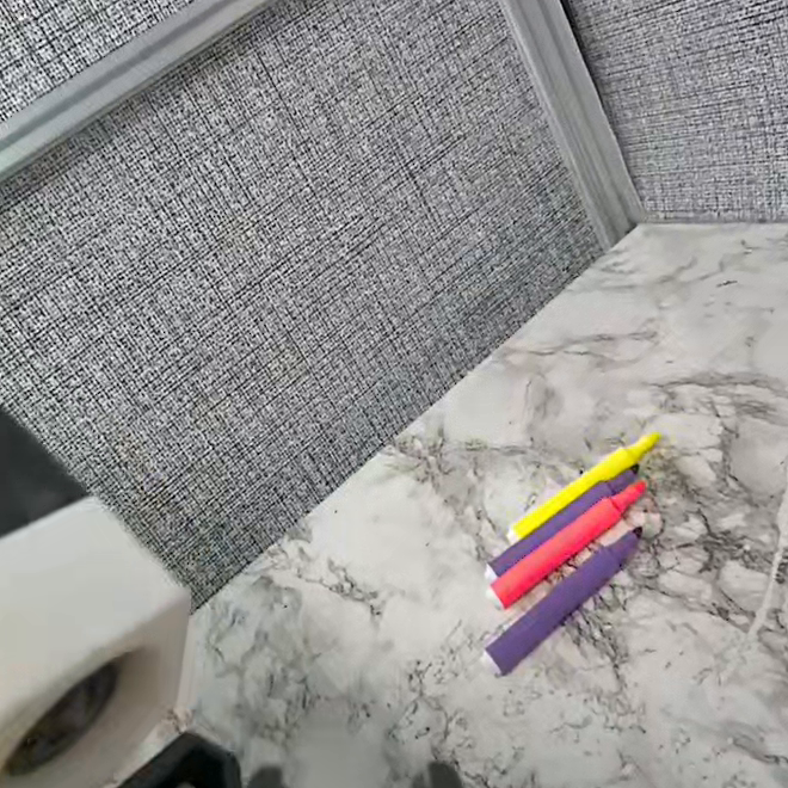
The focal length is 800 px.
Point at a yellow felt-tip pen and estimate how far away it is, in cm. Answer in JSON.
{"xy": [619, 463], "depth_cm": 53.6}
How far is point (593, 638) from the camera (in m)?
0.445
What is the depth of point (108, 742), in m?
0.104
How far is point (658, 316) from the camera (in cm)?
67.9
